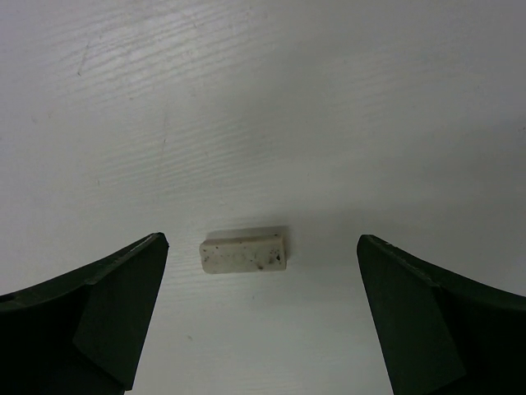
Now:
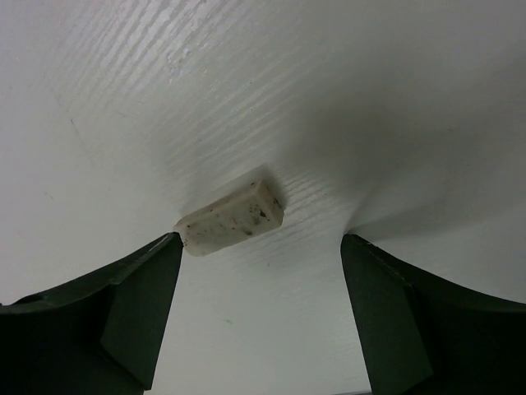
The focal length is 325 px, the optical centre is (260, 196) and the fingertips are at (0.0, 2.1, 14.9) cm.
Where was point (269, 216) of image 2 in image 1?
[282, 261]
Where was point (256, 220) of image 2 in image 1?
[271, 260]
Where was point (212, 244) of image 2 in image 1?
[227, 267]
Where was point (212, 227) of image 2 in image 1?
[235, 254]
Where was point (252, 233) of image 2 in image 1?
[263, 268]
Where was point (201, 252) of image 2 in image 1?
[213, 270]
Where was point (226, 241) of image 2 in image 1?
[239, 268]
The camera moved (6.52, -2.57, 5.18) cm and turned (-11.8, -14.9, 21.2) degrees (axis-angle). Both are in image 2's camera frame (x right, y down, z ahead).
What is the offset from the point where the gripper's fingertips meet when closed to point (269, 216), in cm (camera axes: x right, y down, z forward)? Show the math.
In image 1: (282, 261)
Lens distortion: small
Corrected for the turn = (282, 261) rotated by (11.8, 14.9, -21.2) degrees = (379, 167)
Disparity in x = 379 - 269 = 110 px
Pixels from centre = 379 - 260 = 119 px
Depth = (focal length * move right - pixels from centre * move ahead) / disparity = (325 * 6.52 - 119 * 5.18) / 110 = (2119 - 616.42) / 110 = 1502.58 / 110 = 13.7 cm
Right of the camera = (x - centre x) * depth / focal length = (269 - 260) * 13.7 / 325 = 0.4 cm
Down from the camera = (y - centre y) * depth / focal length = (216 - 196) * 13.7 / 325 = 0.8 cm
Offset = (right, down, depth) - fingertips = (0.4, 0.8, 13.7) - (0.0, 2.1, 14.9) = (0.4, -1.3, -1.2) cm
Would the fingertips close on that exact spot? maybe
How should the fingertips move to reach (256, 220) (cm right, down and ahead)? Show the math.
In image 1: (271, 260)
Lens distortion: small
Corrected for the turn = (271, 260) rotated by (11.8, 14.9, -21.2) degrees = (367, 170)
Disparity in x = 367 - 256 = 111 px
Pixels from centre = 367 - 260 = 107 px
Depth = (focal length * move right - pixels from centre * move ahead) / disparity = (325 * 6.52 - 107 * 5.18) / 111 = (2119 - 554.26) / 111 = 1564.74 / 111 = 14.1 cm
Right of the camera = (x - centre x) * depth / focal length = (256 - 260) * 14.1 / 325 = -0.2 cm
Down from the camera = (y - centre y) * depth / focal length = (220 - 196) * 14.1 / 325 = 1.0 cm
Offset = (right, down, depth) - fingertips = (-0.2, 1.0, 14.1) - (0.0, 2.1, 14.9) = (-0.2, -1.1, -0.8) cm
Would the fingertips close on that exact spot? maybe
